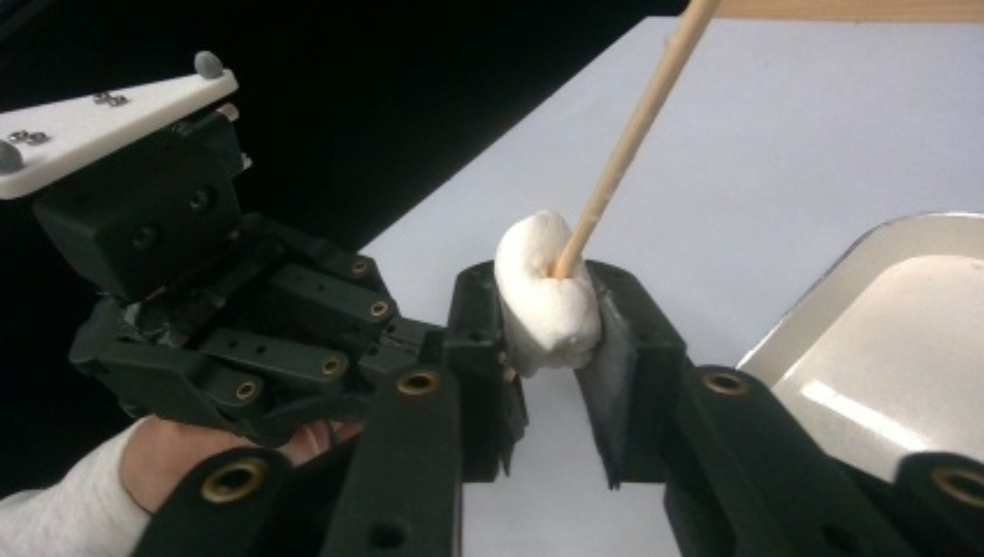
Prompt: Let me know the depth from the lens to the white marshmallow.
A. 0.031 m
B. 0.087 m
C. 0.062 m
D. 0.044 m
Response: B. 0.087 m

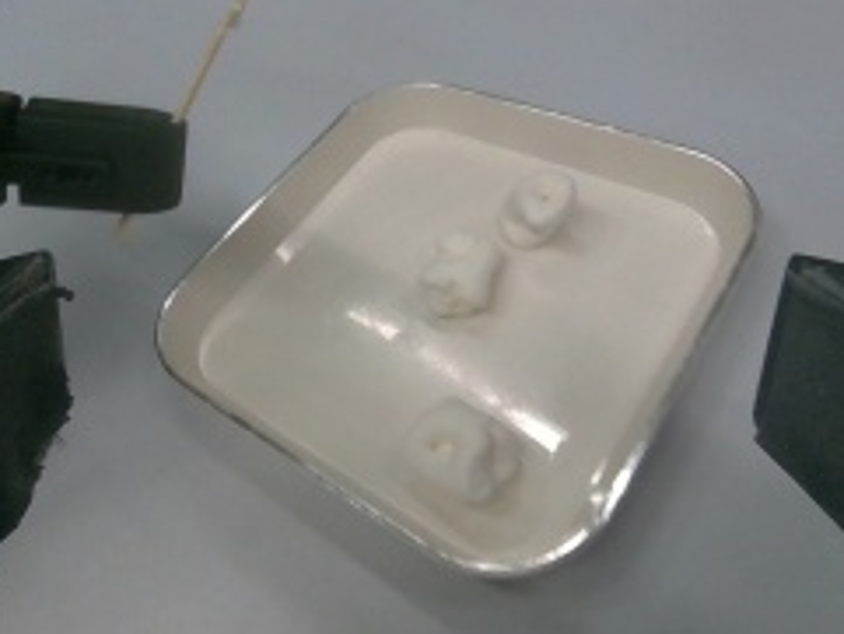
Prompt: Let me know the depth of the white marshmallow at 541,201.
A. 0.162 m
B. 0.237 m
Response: B. 0.237 m

